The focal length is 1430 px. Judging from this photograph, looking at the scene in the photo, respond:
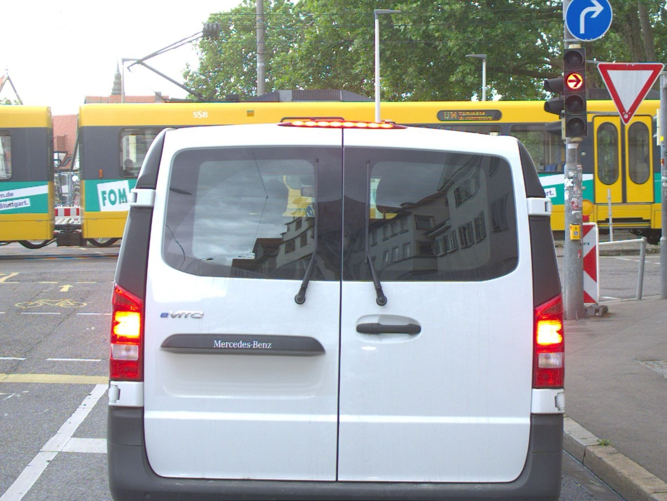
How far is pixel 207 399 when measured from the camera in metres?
5.41

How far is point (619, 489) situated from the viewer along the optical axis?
7.95m

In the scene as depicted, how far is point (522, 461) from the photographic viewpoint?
5520 mm

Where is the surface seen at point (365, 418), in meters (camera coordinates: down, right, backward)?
(0.64, 0.12, -5.49)

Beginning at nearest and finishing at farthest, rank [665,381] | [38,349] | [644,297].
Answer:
[665,381], [38,349], [644,297]

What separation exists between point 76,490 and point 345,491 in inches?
110

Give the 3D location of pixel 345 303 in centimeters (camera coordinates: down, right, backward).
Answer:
(20, 5, -543)

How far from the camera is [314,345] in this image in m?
5.44

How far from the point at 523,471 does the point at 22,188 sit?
27261 mm

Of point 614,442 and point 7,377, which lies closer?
point 614,442

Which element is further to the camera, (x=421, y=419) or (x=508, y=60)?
(x=508, y=60)

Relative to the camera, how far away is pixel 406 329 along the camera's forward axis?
5479 mm

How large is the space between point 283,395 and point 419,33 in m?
39.3

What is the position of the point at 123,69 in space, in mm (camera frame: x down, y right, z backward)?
(-4151, -4880, -33073)

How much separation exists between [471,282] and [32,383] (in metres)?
7.09

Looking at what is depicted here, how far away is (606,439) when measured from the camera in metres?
9.07

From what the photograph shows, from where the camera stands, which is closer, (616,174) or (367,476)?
(367,476)

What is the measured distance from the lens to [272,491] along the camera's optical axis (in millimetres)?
5469

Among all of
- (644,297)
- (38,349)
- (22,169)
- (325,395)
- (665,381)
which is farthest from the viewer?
(22,169)

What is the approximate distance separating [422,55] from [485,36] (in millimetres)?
3168

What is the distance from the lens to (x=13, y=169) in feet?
103

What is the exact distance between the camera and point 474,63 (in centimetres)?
4220

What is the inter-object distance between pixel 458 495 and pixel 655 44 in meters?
44.6
